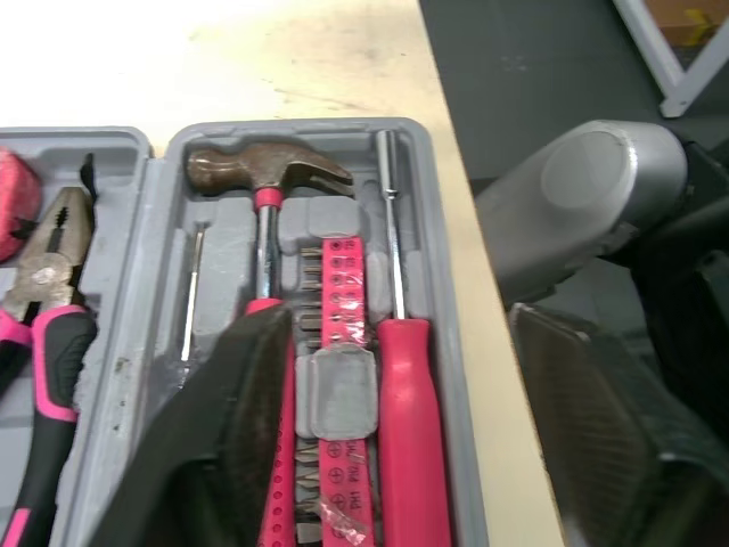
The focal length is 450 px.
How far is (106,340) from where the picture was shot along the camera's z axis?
15.8 cm

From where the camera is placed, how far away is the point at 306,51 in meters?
0.26

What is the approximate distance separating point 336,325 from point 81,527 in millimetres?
99

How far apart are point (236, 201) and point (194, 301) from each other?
1.86 inches

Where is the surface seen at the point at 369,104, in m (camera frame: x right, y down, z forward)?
(0.001, -0.093, 0.243)

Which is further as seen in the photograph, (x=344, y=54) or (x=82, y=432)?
(x=344, y=54)

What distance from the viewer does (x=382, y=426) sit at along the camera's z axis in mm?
148

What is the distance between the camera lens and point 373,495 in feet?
0.48

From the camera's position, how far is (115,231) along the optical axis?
0.18 meters

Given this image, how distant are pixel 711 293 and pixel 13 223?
0.32 m

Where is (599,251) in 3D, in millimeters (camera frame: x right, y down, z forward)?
(153, -16, 293)

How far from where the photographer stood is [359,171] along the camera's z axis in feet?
0.70

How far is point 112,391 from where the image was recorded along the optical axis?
0.492ft

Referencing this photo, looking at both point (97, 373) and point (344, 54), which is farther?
point (344, 54)

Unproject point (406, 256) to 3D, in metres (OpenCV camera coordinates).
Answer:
(0.015, -0.007, 0.180)

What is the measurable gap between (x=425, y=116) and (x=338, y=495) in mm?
188

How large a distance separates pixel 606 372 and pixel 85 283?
178 mm

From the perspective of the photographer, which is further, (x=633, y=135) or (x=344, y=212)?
(x=633, y=135)

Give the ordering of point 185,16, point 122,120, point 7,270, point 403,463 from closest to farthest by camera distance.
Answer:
point 403,463 → point 7,270 → point 122,120 → point 185,16

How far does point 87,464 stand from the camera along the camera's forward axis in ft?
0.46

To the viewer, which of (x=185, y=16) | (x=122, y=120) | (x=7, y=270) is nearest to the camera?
(x=7, y=270)

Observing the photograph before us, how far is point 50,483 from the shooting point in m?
0.14

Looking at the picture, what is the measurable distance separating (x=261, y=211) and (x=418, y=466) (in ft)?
0.38
